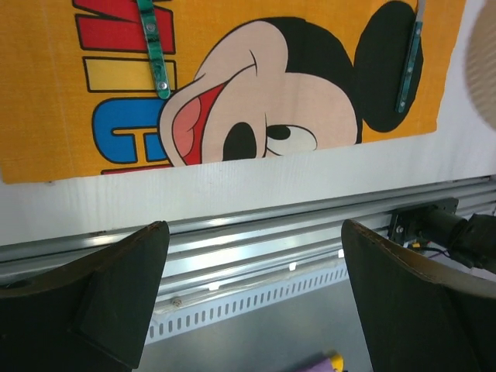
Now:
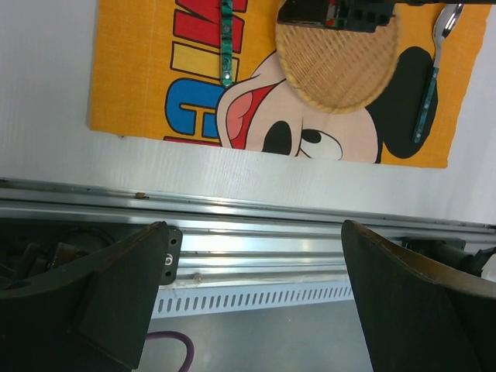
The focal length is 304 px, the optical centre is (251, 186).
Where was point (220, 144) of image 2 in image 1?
[171, 164]
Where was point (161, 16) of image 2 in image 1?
[58, 28]
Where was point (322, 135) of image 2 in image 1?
[291, 128]
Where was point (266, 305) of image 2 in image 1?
[255, 307]
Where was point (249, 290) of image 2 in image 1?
[235, 298]
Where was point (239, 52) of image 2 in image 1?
[173, 52]
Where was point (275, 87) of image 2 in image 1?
[227, 86]
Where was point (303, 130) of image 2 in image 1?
[268, 128]
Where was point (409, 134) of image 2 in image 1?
[392, 104]
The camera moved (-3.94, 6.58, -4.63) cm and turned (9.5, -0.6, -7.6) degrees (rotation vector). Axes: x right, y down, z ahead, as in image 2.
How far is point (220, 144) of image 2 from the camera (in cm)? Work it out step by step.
Match in image 1: (171, 164)
Lens distortion: small
With the camera's turn undone = (171, 164) rotated by (-9.5, 0.6, 7.6) degrees = (175, 204)
Parallax in y = 204 - 144 = 60 px
Pixels from centre = 204 - 186 = 18 px
Depth = (focal length * move down - pixels from centre * move ahead) / parallax = (304 * 6.58 - 18 * (-4.63)) / 60 = (2000.32 - (-83.34)) / 60 = 2083.66 / 60 = 34.7 cm
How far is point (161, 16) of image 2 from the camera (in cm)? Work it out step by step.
Match in image 1: (58, 28)
Lens distortion: small
With the camera's turn undone = (58, 28) rotated by (-9.5, 0.6, 7.6) degrees = (94, 67)
Parallax in x = 94 - 161 = -67 px
Pixels from centre = 94 - 251 = -157 px
Depth = (focal length * move right - pixels from centre * move ahead) / parallax = (304 * (-3.94) - (-157) * (-4.63)) / (-67) = (-1197.76 - 726.91) / (-67) = -1924.67 / (-67) = 28.7 cm
